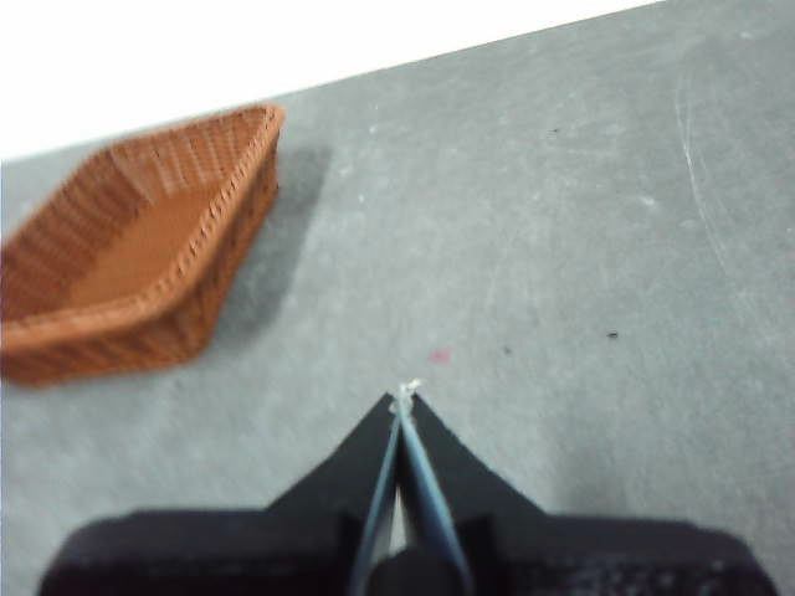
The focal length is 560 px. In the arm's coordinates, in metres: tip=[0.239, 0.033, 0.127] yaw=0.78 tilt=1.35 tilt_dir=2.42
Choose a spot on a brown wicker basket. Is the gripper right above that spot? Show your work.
Brown wicker basket: at (75, 342)
Spot straight below the gripper: below the picture
Error right in the picture ~ -0.199 m
Error up in the picture ~ 0.140 m
Picture right, in the arm's axes = (cos(yaw), sin(yaw)) = (cos(0.78), sin(0.78)) = (0.711, 0.703)
Picture up, in the arm's axes = (-sin(yaw), cos(yaw)) = (-0.703, 0.711)
Move = error right * picture right + error up * picture up = -0.199 * (0.711, 0.703) + 0.140 * (-0.703, 0.711) = (-0.240, -0.040) m
Goal = tip + move = (0.239, 0.033) + (-0.240, -0.040) = (-0.001, -0.007) m
Length of the move = sqrt((-0.240)**2 + (-0.040)**2) = 0.243 m
Lined up (within 0.02 m)? 0.243 >= 0.02, so no
